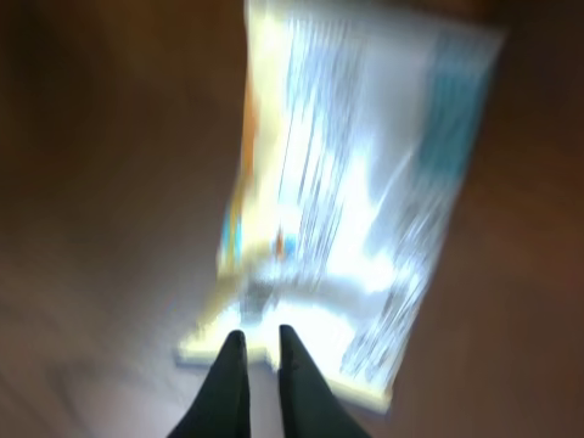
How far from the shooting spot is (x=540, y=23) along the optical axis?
0.234 metres

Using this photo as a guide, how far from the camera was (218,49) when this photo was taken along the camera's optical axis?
24.3cm

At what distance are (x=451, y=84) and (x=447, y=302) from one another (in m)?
0.129

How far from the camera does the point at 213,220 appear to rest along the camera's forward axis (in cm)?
25.1

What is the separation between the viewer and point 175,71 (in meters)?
0.245

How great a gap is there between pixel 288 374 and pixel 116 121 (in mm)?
227

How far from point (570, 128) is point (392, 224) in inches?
4.36

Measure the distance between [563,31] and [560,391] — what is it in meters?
0.207

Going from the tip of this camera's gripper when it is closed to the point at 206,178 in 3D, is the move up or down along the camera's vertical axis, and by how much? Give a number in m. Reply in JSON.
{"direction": "up", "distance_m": 0.061}

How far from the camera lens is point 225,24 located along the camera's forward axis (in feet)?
0.792

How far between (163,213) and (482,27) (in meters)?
0.220

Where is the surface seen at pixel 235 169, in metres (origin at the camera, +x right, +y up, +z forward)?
(-0.036, 0.031, 0.248)

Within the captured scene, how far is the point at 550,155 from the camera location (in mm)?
240

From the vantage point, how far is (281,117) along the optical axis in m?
0.244

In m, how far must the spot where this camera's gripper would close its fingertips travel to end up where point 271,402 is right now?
0.184

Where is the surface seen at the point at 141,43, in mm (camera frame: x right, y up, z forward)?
(-97, 114, 245)

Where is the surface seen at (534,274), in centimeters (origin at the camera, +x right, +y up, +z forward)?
(14.1, -3.2, 24.5)

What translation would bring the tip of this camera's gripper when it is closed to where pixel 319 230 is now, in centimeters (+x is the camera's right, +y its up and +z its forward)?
(2.6, 2.7, 15.3)

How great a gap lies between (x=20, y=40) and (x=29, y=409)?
26.1cm

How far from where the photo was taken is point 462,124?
240 mm

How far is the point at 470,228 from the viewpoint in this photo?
24.4cm

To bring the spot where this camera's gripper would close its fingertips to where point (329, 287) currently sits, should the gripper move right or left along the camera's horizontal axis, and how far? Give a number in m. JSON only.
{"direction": "right", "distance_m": 0.033}
